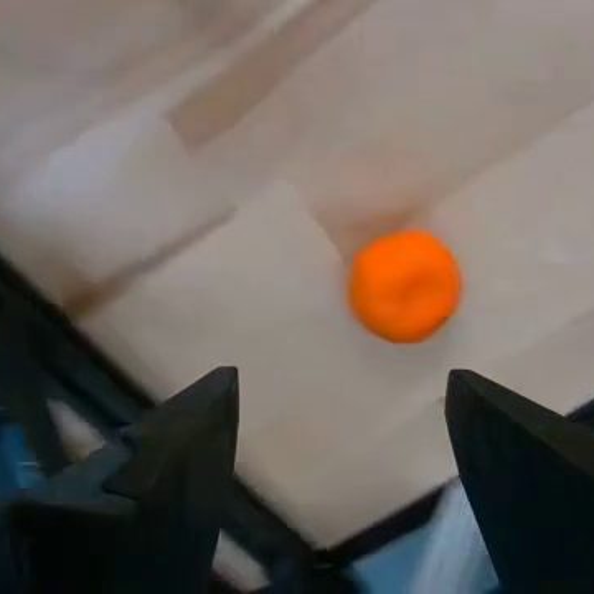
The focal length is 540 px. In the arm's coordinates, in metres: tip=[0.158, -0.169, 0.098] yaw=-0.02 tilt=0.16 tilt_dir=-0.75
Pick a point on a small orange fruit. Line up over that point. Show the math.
Small orange fruit: at (403, 286)
Where the gripper would land: (295, 221)
Error right in the picture ~ 0.037 m
Error up in the picture ~ -0.018 m
Picture right, in the arm's axes = (cos(yaw), sin(yaw)) = (cos(-0.02), sin(-0.02)) = (1.000, -0.020)
Picture up, in the arm's axes = (-sin(yaw), cos(yaw)) = (0.020, 1.000)
Move = error right * picture right + error up * picture up = 0.037 * (1.000, -0.020) + (-0.018) * (0.020, 1.000) = (0.037, -0.019) m
Target = tip + move = (0.158, -0.169) + (0.037, -0.019) = (0.195, -0.188) m
Distance to move = sqrt(0.037**2 + (-0.019)**2) = 0.042 m
Lined up to begin with (within 0.02 m)? 0.042 >= 0.02, so no
